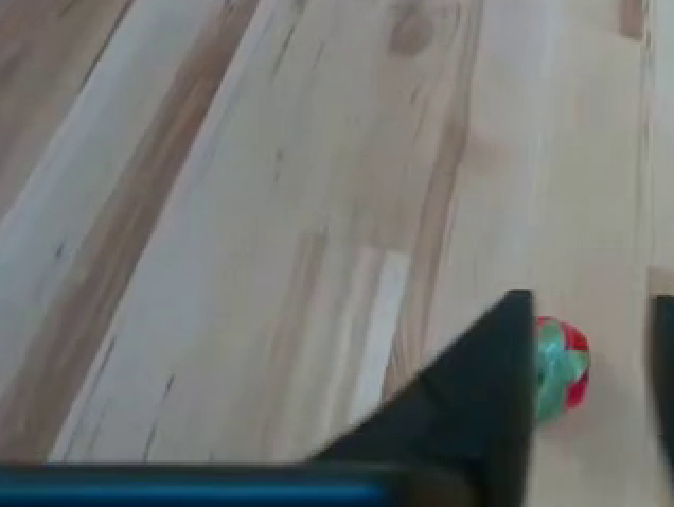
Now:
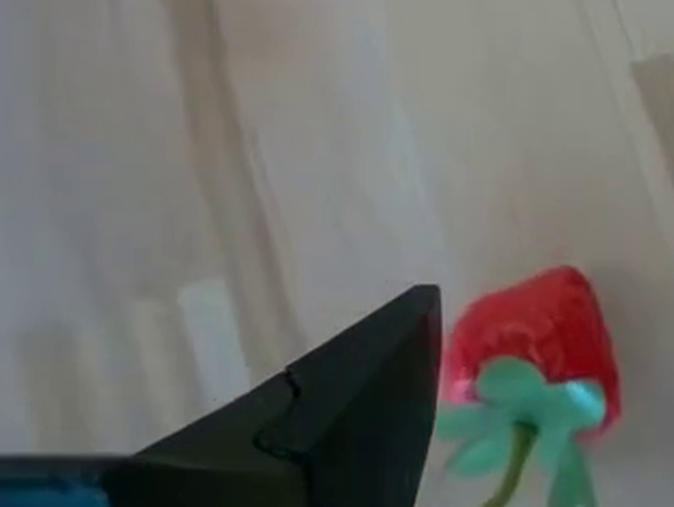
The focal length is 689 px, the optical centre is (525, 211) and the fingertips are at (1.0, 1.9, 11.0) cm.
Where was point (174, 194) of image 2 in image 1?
[407, 209]
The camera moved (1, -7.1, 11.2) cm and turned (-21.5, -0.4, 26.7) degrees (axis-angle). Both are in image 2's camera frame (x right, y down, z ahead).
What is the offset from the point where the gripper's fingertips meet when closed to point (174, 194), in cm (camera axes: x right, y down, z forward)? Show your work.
Same point in image 1: (407, 209)
Lens distortion: small
Corrected for the turn = (407, 209) rotated by (21.5, 0.4, -26.7) degrees = (356, 5)
Disparity in y = 5 − 194 = -189 px
Pixels from centre = 5 − 211 = -206 px
Depth = (focal length × move down − pixels from centre × move ahead) ÷ disparity = (689 × (-7.1) − (-206) × 11.2) ÷ (-189) = (-4891.9 − (-2307.2)) ÷ (-189) = -2584.7 ÷ (-189) = 13.7 cm
Right of the camera = (x − centre x) × depth ÷ focal length = (174 − 525) × 13.7 ÷ 689 = -7.0 cm
Down from the camera = (y − centre y) × depth ÷ focal length = (194 − 211) × 13.7 ÷ 689 = -0.3 cm
Offset = (right, down, depth) − fingertips = (-7.0, -0.3, 13.7) − (1.0, 1.9, 11.0) = (-8.0, -2.2, 2.7) cm
Is that point where the fingertips would close? no
